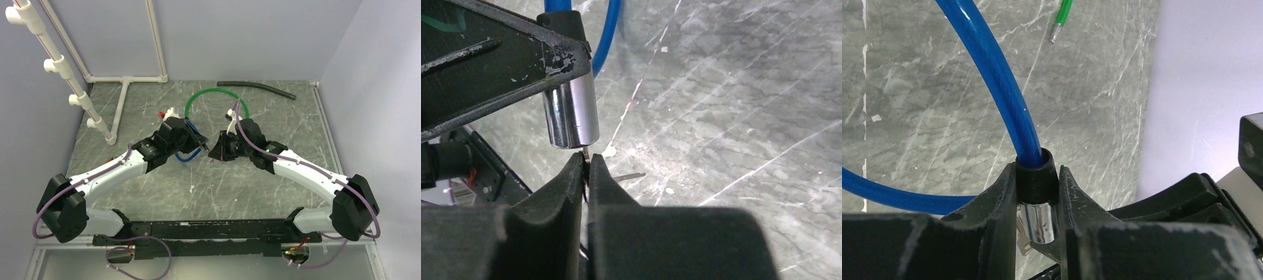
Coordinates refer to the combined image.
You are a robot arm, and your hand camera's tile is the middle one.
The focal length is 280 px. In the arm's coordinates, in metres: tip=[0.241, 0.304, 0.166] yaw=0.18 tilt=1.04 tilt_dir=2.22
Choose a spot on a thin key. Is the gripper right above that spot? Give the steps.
Thin key: pixel (585, 156)
Going straight down, the gripper lands at: (689, 144)
Error right in the picture ≈ 0.008 m, after correcting for the viewing angle (in raw pixels, the point is left of the landing spot)
Error up in the picture ≈ 0.003 m
Picture right, in the arm's axes = (cos(yaw), sin(yaw)) = (cos(0.18), sin(0.18)) = (0.984, 0.179)
Picture up, in the arm's axes = (-sin(yaw), cos(yaw)) = (-0.179, 0.984)
Move = error right × picture right + error up × picture up = 0.008 × (0.984, 0.179) + 0.003 × (-0.179, 0.984) = (0.007, 0.004) m
Goal = tip + move = (0.241, 0.304) + (0.007, 0.004) = (0.248, 0.308) m
Distance to move = √(0.007² + 0.004²) = 0.008 m
Lined up (within 0.02 m)? 0.008 < 0.02, so yes
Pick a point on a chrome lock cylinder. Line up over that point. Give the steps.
Chrome lock cylinder: pixel (570, 116)
Going straight down, the gripper lands at: (689, 144)
Error right in the picture ≈ 0.011 m, after correcting for the viewing angle (in raw pixels, the point is left of the landing spot)
Error up in the picture ≈ 0.021 m
Picture right, in the arm's axes = (cos(yaw), sin(yaw)) = (cos(0.18), sin(0.18)) = (0.984, 0.179)
Picture up, in the arm's axes = (-sin(yaw), cos(yaw)) = (-0.179, 0.984)
Move = error right × picture right + error up × picture up = 0.011 × (0.984, 0.179) + 0.021 × (-0.179, 0.984) = (0.007, 0.023) m
Goal = tip + move = (0.241, 0.304) + (0.007, 0.023) = (0.248, 0.327) m
Distance to move = √(0.007² + 0.023²) = 0.024 m
Lined up before the move (within 0.02 m)? 0.024 ≥ 0.02, so no
